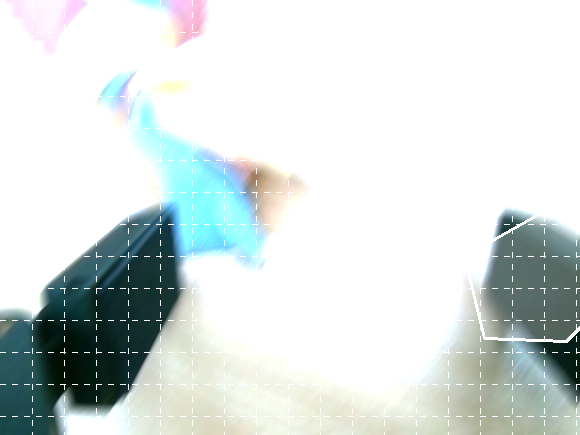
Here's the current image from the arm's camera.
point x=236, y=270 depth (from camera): 10.3 centimetres
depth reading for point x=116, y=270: 6.7 centimetres
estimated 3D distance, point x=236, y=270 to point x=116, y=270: 4.0 centimetres
